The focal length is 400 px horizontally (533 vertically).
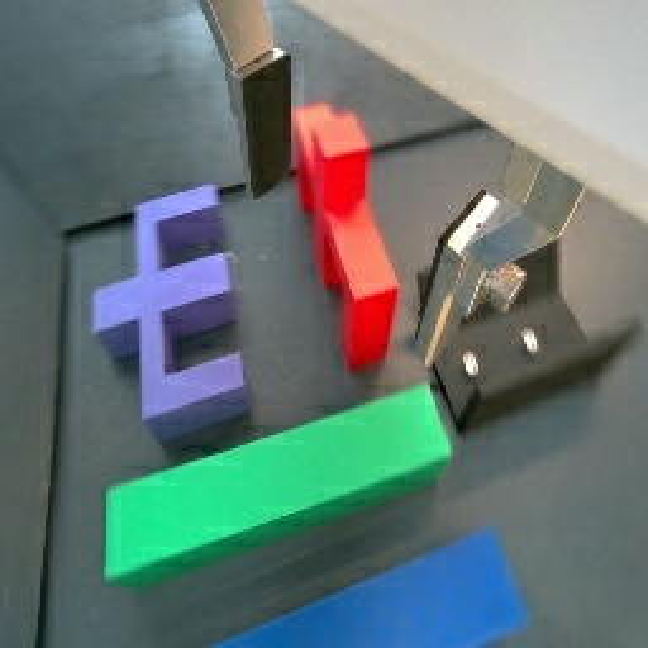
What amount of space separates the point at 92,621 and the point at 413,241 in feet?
1.03

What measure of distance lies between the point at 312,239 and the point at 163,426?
0.17 m

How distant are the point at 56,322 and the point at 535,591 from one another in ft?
1.21

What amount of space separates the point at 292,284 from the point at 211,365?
0.10 metres

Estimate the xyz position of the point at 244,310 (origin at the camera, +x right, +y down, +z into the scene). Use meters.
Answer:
(-0.059, -0.010, 0.325)

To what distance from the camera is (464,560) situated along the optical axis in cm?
20.9

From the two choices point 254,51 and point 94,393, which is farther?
point 94,393

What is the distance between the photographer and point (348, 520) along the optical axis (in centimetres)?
25.4

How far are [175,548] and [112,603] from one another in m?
0.06

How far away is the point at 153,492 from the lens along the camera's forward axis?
0.744ft

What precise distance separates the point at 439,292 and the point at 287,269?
232 mm

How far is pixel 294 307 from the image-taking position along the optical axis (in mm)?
326

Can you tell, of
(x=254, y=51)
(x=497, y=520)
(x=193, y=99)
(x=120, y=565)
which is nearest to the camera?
(x=254, y=51)

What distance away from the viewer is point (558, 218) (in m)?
0.09

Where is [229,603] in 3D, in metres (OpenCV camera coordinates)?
(-0.052, 0.124, 0.234)

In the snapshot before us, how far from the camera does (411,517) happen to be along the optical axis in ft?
0.83

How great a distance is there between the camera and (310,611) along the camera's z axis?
7.84 inches

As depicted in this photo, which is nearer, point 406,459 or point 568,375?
point 406,459

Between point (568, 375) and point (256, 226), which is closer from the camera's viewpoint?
point (568, 375)

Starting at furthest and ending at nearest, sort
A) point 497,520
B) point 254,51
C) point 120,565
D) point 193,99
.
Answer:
point 193,99 → point 497,520 → point 120,565 → point 254,51

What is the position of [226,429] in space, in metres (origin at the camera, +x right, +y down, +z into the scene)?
(-0.064, 0.054, 0.282)

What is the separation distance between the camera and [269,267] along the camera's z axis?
0.34 m

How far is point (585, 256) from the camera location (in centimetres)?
34.4
